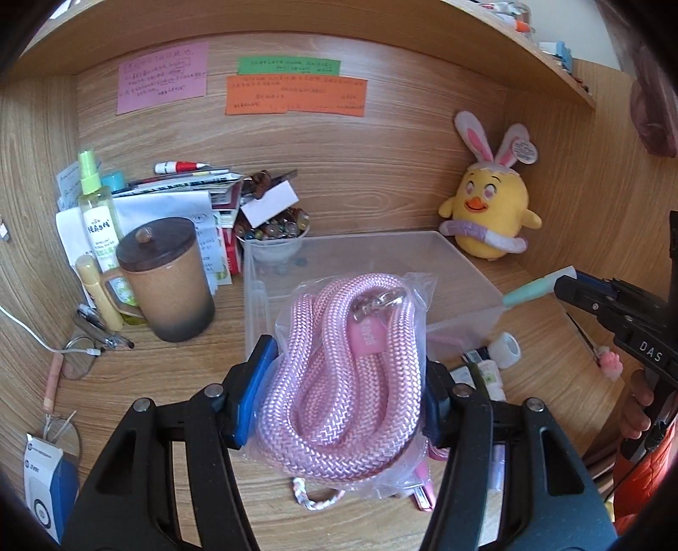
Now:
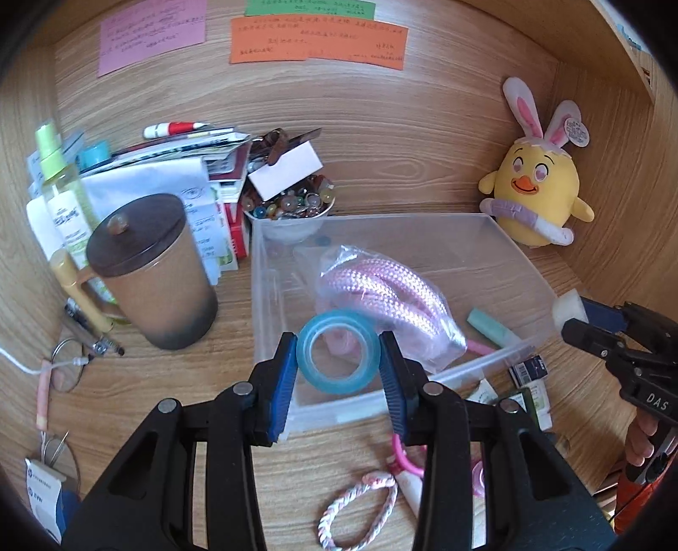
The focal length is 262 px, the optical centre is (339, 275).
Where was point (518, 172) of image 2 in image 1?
[469, 194]
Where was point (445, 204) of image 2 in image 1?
[406, 229]
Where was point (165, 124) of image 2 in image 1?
[173, 162]
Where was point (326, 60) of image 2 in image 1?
[301, 112]
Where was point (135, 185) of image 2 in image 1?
[155, 209]
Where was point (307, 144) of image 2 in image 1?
[287, 183]
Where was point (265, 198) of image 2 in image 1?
[253, 226]
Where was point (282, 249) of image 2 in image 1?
[268, 268]
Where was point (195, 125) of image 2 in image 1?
[198, 165]
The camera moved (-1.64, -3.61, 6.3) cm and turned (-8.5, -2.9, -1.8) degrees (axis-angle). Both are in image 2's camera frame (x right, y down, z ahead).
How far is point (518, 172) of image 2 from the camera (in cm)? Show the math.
Match in image 1: (469, 194)
Lens distortion: too large to triangulate
Depth: about 30.8 cm
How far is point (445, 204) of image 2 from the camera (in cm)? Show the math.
Match in image 1: (406, 229)
Lens distortion: too large to triangulate
Depth: about 41.8 cm
